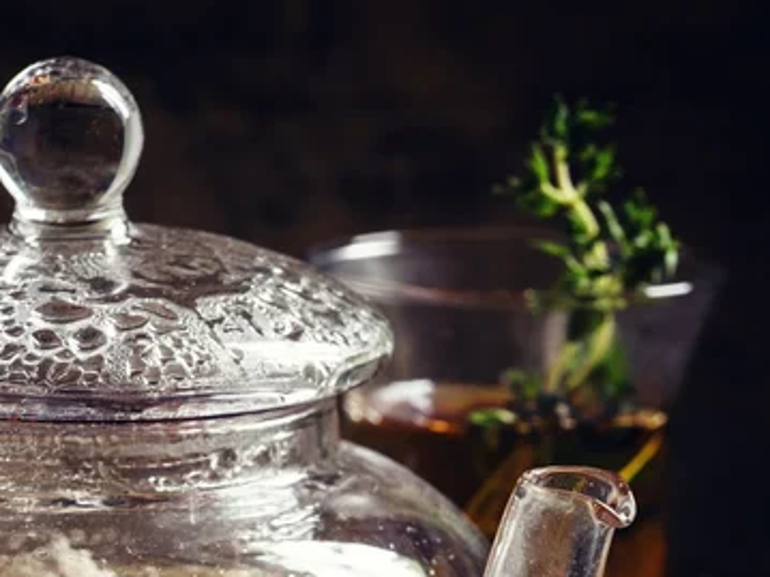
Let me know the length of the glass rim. 0.069 meters.
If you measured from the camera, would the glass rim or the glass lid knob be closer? The glass lid knob.
